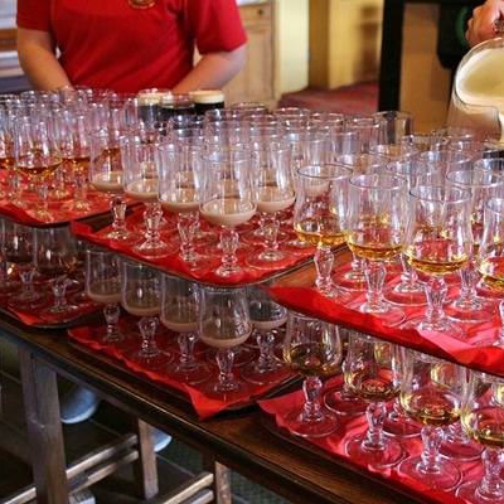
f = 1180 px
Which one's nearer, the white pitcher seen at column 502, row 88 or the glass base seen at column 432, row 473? the glass base
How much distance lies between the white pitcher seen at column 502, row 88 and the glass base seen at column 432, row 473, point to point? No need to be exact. approximately 57 centimetres
